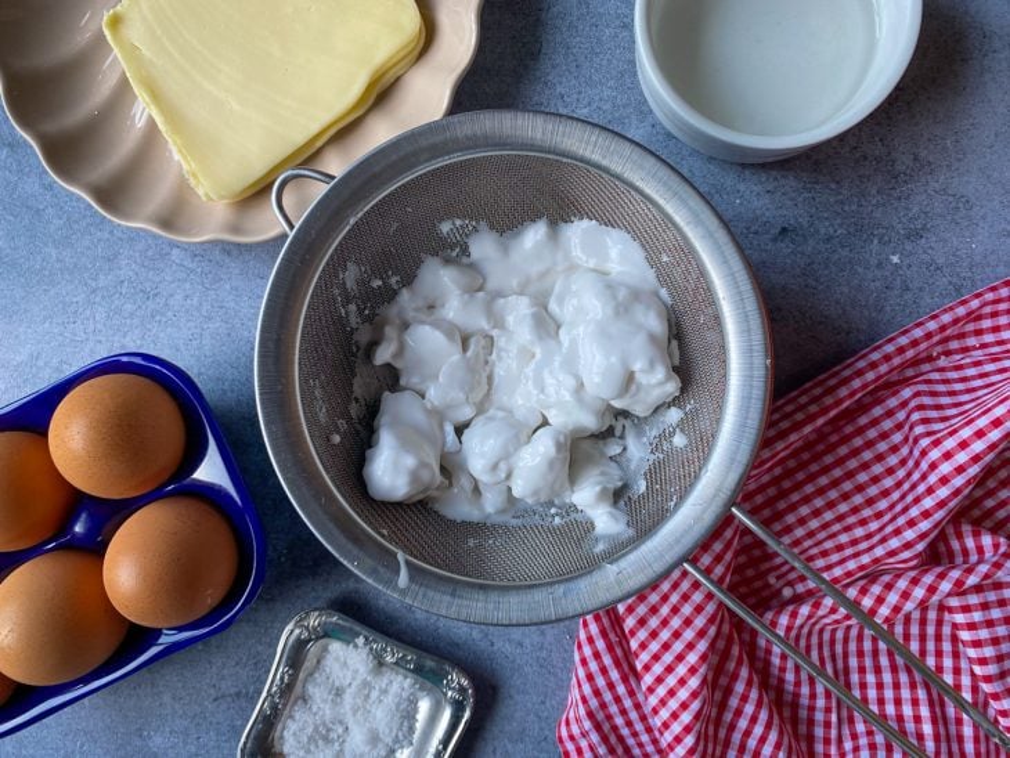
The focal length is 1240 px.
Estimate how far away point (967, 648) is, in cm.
43.2
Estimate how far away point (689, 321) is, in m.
0.405
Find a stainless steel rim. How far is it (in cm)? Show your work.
Pixel: (715, 273)
Endpoints: (267, 293), (757, 435)
Span in the image = √((757 − 267)² + (435 − 293)²) = 510 px
Real span ≈ 15.7 cm
Depth = focal length × real span ÷ span in the image = 1240 × 15.7 ÷ 510 = 38.2 cm
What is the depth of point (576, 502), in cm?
41.1
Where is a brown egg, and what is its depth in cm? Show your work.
Pixel: (118, 436)
Endpoints: (49, 443), (184, 428)
Span in the image = √((184 − 49)² + (443 − 428)²) = 136 px
Real span ≈ 4.5 cm
Depth = focal length × real span ÷ span in the image = 1240 × 4.5 ÷ 136 = 41.0 cm
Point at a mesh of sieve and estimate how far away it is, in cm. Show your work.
Pixel: (397, 262)
Endpoints: (484, 158), (501, 581)
Span in the image = √((501 − 484)² + (581 − 158)²) = 423 px
Real span ≈ 13.8 cm
Depth = focal length × real span ÷ span in the image = 1240 × 13.8 ÷ 423 = 40.5 cm
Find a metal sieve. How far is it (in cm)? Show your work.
Pixel: (389, 256)
Endpoints: (298, 169), (700, 538)
Span in the image = √((700 − 298)² + (538 − 169)²) = 546 px
Real span ≈ 17.2 cm
Depth = focal length × real span ÷ span in the image = 1240 × 17.2 ÷ 546 = 39.1 cm
